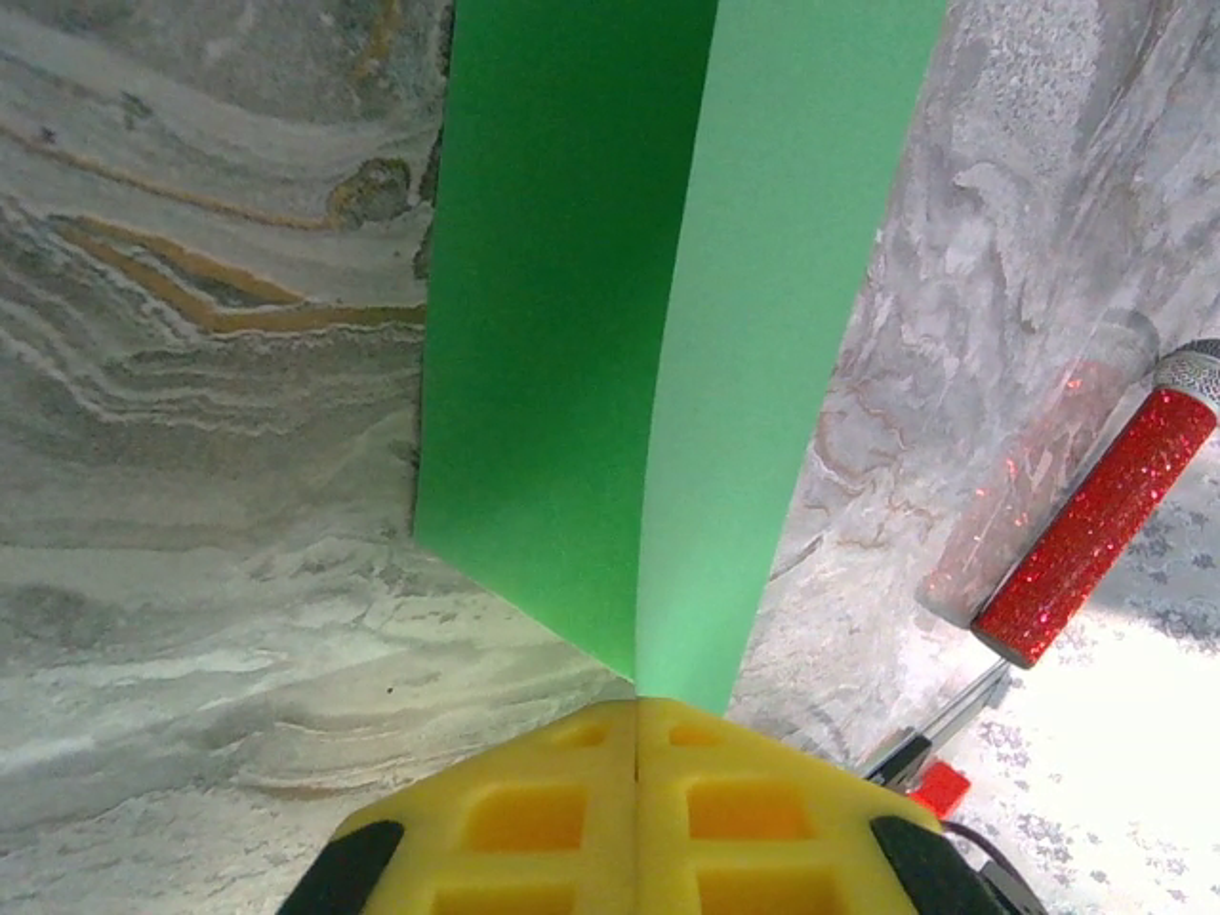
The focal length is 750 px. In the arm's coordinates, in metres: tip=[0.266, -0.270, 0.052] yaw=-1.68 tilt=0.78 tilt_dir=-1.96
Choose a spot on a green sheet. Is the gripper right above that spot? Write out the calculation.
Green sheet: pixel (668, 172)
Going straight down, the gripper lands at: (455, 574)
Error right in the picture ~ 0.012 m
Error up in the picture ~ 0.065 m
Picture right, in the arm's axes = (cos(yaw), sin(yaw)) = (cos(-1.68), sin(-1.68)) = (-0.109, -0.994)
Picture up, in the arm's axes = (-sin(yaw), cos(yaw)) = (0.994, -0.109)
Move = error right * picture right + error up * picture up = 0.012 * (-0.109, -0.994) + 0.065 * (0.994, -0.109) = (0.063, -0.019) m
New position = tip + move = (0.266, -0.270) + (0.063, -0.019) = (0.329, -0.289) m
Distance to move = sqrt(0.063**2 + (-0.019)**2) = 0.066 m
Lined up (within 0.02 m)? 0.066 >= 0.02, so no
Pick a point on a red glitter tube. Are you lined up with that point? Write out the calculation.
Red glitter tube: pixel (1108, 509)
Going straight down, the gripper lands at: (455, 574)
Error right in the picture ~ 0.393 m
Error up in the picture ~ -0.202 m (measured in the arm's xy plane; from this camera angle, the point appears above the landing spot)
Picture right, in the arm's axes = (cos(yaw), sin(yaw)) = (cos(-1.68), sin(-1.68)) = (-0.109, -0.994)
Picture up, in the arm's axes = (-sin(yaw), cos(yaw)) = (0.994, -0.109)
Move = error right * picture right + error up * picture up = 0.393 * (-0.109, -0.994) + (-0.202) * (0.994, -0.109) = (-0.244, -0.369) m
New position = tip + move = (0.266, -0.270) + (-0.244, -0.369) = (0.022, -0.639) m
Distance to move = sqrt((-0.244)**2 + (-0.369)**2) = 0.442 m
Lined up (within 0.02 m)? 0.442 >= 0.02, so no
